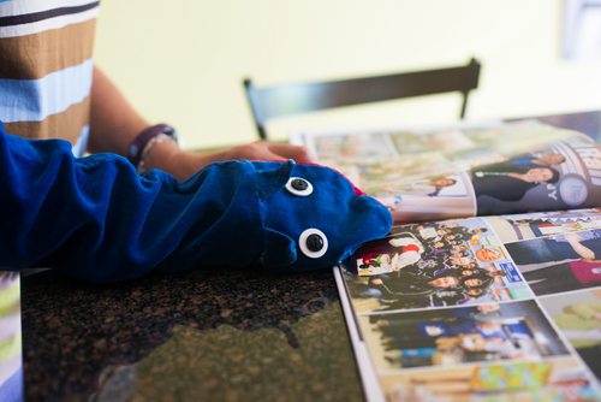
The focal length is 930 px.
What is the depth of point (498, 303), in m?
0.87
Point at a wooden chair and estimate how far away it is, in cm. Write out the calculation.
Pixel: (357, 92)
Opposite edges: (249, 104), (477, 77)
Size in pixels = √((477 - 249)² + (104 - 77)²) = 230 px
Physical size ≈ 39.9 cm
Distance from the camera = focal length · physical size / size in pixels = 930 · 39.9 / 230 = 161.3 cm
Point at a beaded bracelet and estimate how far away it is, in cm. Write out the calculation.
Pixel: (149, 143)
Opposite edges: (130, 160), (170, 125)
Size in pixels = √((170 - 130)² + (160 - 125)²) = 53 px
Physical size ≈ 6.7 cm
Distance from the camera = focal length · physical size / size in pixels = 930 · 6.7 / 53 = 117.6 cm
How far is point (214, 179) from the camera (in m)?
0.92
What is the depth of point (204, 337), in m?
0.85
